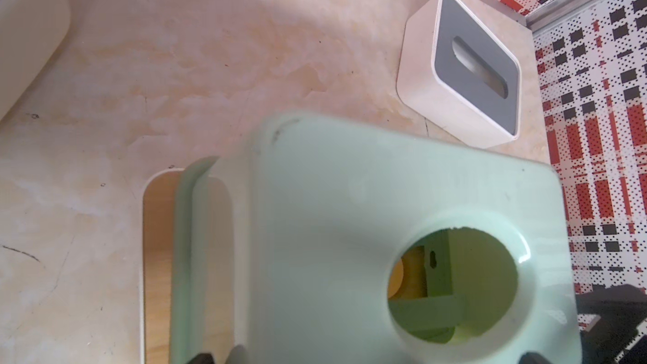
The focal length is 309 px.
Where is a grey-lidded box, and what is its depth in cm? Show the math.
Position in the image: (475, 63)
Opposite edges: (406, 25), (516, 135)
Apparent size = sqrt((516 - 406)^2 + (135 - 25)^2) = 156 px
Real size: about 19.9 cm
Distance = focal length * real size / apparent size = 309 * 19.9 / 156 = 39.4 cm
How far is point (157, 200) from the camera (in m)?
0.144
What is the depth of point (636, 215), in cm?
55.4
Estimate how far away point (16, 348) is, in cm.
17.6
